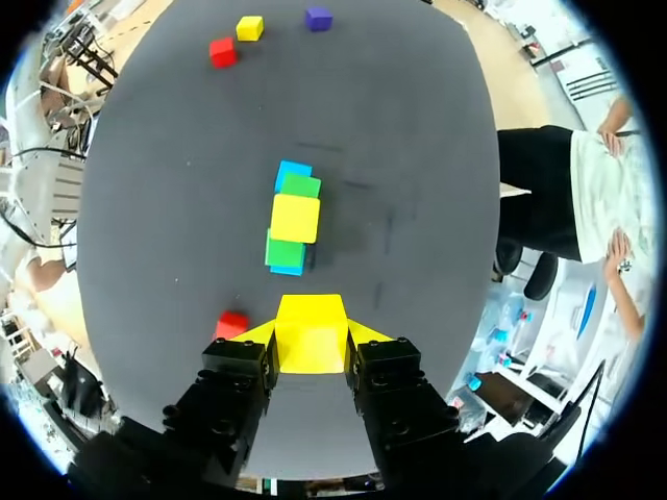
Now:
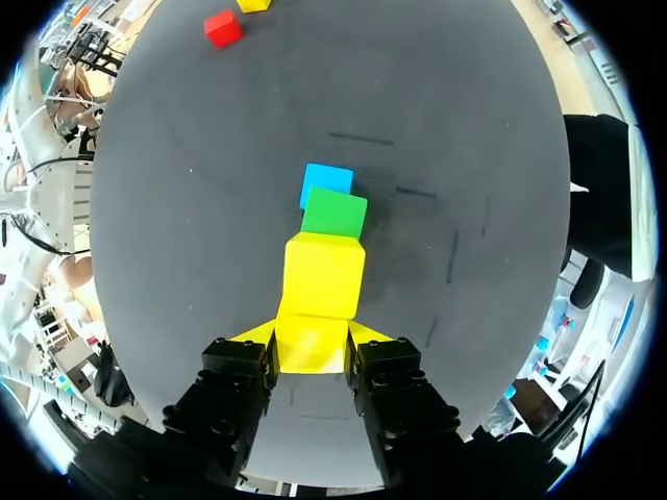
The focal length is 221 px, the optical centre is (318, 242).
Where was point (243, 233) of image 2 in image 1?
[226, 214]
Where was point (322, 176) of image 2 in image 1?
[293, 171]
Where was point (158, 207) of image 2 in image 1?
[153, 192]
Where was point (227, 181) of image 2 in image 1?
[216, 173]
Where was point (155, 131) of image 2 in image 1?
[155, 128]
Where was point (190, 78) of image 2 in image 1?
[189, 87]
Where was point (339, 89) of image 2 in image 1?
[306, 109]
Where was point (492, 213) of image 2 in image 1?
[422, 202]
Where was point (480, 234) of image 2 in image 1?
[412, 218]
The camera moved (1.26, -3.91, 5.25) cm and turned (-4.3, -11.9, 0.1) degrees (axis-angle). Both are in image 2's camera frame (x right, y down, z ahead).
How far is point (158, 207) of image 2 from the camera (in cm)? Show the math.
Match in image 1: (153, 192)
Lens distortion: too large to triangulate
Depth ~ 17.7 cm
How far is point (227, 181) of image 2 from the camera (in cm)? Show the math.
Match in image 1: (216, 173)
Lens distortion: too large to triangulate
Depth ~ 16.9 cm
